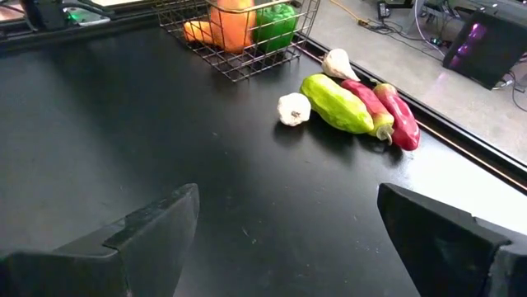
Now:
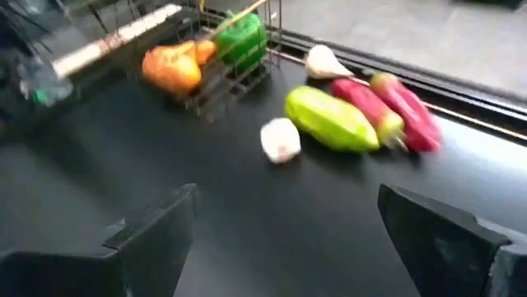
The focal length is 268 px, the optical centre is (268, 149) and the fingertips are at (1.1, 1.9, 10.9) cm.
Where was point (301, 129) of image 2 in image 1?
[312, 106]
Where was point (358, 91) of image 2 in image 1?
[364, 90]
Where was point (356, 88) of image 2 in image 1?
[362, 88]
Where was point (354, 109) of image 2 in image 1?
[360, 101]
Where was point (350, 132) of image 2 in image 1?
[354, 116]
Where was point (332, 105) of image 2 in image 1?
[343, 92]
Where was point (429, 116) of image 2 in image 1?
[414, 123]
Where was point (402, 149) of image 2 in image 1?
[387, 142]
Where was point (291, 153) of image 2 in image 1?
[300, 120]
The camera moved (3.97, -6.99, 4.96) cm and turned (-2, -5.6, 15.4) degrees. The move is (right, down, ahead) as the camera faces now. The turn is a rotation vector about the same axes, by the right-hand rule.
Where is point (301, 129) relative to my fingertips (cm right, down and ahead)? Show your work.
Same point in image 1: (312, 106)
Lens distortion: small
Corrected for the turn = (312, 106) rotated by (2, 5.6, -15.4) degrees = (325, 82)
Shift in y = 82 - 129 = -47 px
Pixels from centre = 82 - 149 = -67 px
Depth = (focal length * move down - pixels from centre * move ahead) / shift = (268 * (-6.99) - (-67) * 4.96) / (-47) = (-1873.32 - (-332.32)) / (-47) = -1541 / (-47) = 32.8 cm
Right of the camera ~ 4.1 cm
Down from the camera ~ -2.3 cm
From the fingertips = (right, down, depth) - fingertips = (4.1, -2.3, 32.8) - (1.1, 1.9, 10.9) = (3.0, -4.2, 21.9) cm
Between the fingers? no
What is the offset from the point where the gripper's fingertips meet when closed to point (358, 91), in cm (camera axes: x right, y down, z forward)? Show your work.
Same point in image 1: (364, 90)
Lens distortion: small
Corrected for the turn = (364, 90) rotated by (2, 5.6, -15.4) degrees = (374, 50)
Shift in y = 50 - 91 = -41 px
Pixels from centre = 50 - 149 = -99 px
Depth = (focal length * move down - pixels from centre * move ahead) / shift = (268 * (-6.99) - (-99) * 4.96) / (-41) = (-1873.32 - (-491.04)) / (-41) = -1382.28 / (-41) = 33.7 cm
Right of the camera = (x - centre x) * depth / focal length = (358 - 268) * 33.7 / 268 = 11.3 cm
Down from the camera = (y - centre y) * depth / focal length = (91 - 149) * 33.7 / 268 = -7.3 cm
From the fingertips = (right, down, depth) - fingertips = (11.3, -7.3, 33.7) - (1.1, 1.9, 10.9) = (10.2, -9.2, 22.8) cm
Between the fingers? no
